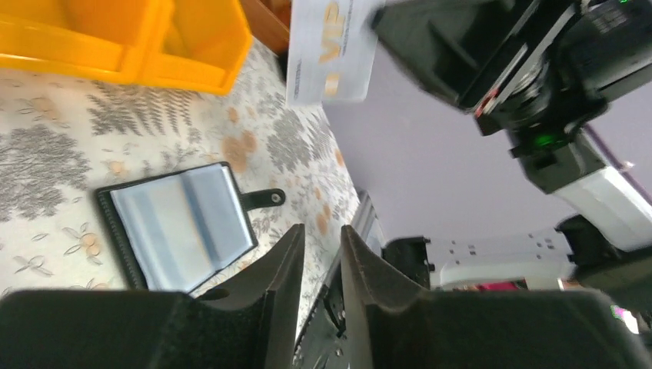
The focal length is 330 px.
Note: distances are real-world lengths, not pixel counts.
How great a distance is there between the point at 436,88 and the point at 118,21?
0.238m

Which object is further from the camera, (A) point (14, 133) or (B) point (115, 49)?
(B) point (115, 49)

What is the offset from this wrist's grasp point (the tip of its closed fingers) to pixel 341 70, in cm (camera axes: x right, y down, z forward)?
(1.0, -8.3, 3.2)

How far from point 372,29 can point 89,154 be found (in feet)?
0.715

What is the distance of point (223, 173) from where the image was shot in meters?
0.360

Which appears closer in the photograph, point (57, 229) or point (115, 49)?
point (57, 229)

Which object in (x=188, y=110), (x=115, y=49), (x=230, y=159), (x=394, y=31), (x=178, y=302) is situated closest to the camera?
(x=178, y=302)

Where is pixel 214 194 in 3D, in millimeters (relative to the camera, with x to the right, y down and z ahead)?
(-116, 6, 336)

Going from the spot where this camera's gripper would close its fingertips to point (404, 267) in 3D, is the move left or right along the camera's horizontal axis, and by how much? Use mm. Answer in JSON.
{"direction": "right", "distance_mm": 24}

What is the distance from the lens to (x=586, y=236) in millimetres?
397

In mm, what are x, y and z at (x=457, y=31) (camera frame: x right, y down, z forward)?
(79, -96, 199)

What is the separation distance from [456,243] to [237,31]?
1.361ft

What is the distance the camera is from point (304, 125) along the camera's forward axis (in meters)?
0.611

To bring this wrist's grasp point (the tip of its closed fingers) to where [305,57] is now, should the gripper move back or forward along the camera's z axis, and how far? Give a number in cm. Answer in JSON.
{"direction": "forward", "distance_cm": 1.8}

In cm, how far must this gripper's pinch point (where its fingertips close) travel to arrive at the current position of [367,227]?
64.6

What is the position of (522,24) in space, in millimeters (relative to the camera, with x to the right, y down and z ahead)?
(121, -102, 202)

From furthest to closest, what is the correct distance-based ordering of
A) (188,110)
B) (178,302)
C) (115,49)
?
(188,110) → (115,49) → (178,302)

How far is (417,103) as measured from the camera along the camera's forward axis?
74.6 centimetres

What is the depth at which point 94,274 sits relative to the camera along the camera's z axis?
0.222m

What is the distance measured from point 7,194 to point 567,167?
1.368ft

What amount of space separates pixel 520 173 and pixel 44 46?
82.0cm

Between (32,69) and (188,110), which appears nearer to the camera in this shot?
(32,69)

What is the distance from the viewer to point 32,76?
0.723 ft

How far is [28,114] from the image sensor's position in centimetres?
21.2

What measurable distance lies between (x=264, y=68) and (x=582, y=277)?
0.522 m

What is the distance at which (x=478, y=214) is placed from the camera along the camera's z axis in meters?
0.805

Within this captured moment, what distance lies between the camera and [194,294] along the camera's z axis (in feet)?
0.233
